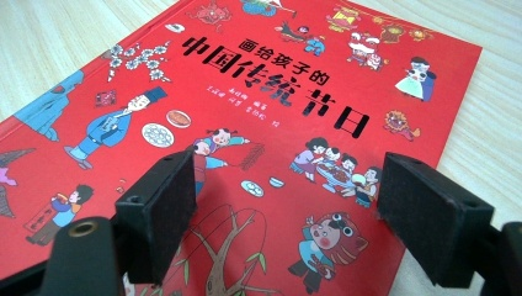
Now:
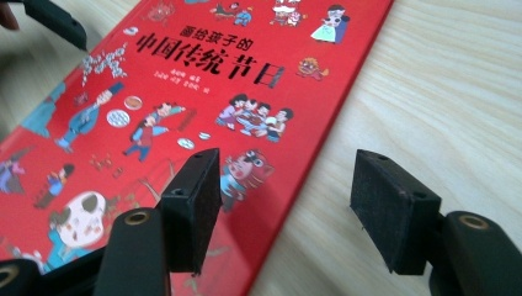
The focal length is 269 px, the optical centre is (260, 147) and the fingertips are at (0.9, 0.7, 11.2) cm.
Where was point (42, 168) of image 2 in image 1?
[44, 184]
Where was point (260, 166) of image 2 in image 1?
[350, 236]
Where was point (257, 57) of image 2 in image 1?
[336, 96]
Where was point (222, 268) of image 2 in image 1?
out of view
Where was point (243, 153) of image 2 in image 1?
[327, 215]
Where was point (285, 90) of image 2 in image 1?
[372, 144]
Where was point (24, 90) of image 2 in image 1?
[16, 70]
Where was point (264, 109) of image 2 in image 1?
[349, 162]
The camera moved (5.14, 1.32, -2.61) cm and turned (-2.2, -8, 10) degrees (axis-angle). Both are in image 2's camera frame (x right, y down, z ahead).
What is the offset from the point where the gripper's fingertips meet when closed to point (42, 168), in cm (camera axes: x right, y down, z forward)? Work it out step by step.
In image 1: (44, 184)
Lens distortion: small
With the camera's turn undone = (44, 184) rotated by (2.2, 8, -10) degrees = (108, 201)
Shift in x = 108 - 42 = 66 px
Pixels from centre = 108 - 260 = -152 px
Depth = (focal length × move right - pixels from centre × move ahead) / shift = (269 × 5.14 - (-152) × (-2.61)) / 66 = (1382.66 - 396.72) / 66 = 985.94 / 66 = 14.9 cm
Right of the camera = (x - centre x) × depth / focal length = (42 - 260) × 14.9 / 269 = -12.1 cm
Down from the camera = (y - centre y) × depth / focal length = (168 - 147) × 14.9 / 269 = 1.2 cm
From the fingertips = (right, down, depth) - fingertips = (-12.1, 1.2, 14.9) - (0.9, 0.7, 11.2) = (-13.0, 0.5, 3.7) cm
Would closing now pinch that exact spot? no
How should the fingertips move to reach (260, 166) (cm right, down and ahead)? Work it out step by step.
In image 1: (350, 236)
Lens distortion: small
With the camera's turn undone = (350, 236) rotated by (2.2, 8, -10) degrees = (407, 209)
Shift in x = 407 - 260 = 147 px
Pixels from centre = 407 - 260 = 147 px
Depth = (focal length × move right - pixels from centre × move ahead) / shift = (269 × 5.14 - 147 × (-2.61)) / 147 = (1382.66 - (-383.67)) / 147 = 1766.33 / 147 = 12.0 cm
Right of the camera = (x - centre x) × depth / focal length = (260 - 260) × 12.0 / 269 = 0.0 cm
Down from the camera = (y - centre y) × depth / focal length = (166 - 147) × 12.0 / 269 = 0.8 cm
From the fingertips = (right, down, depth) - fingertips = (0.0, 0.8, 12.0) - (0.9, 0.7, 11.2) = (-0.9, 0.1, 0.8) cm
Would closing now pinch that exact spot? maybe
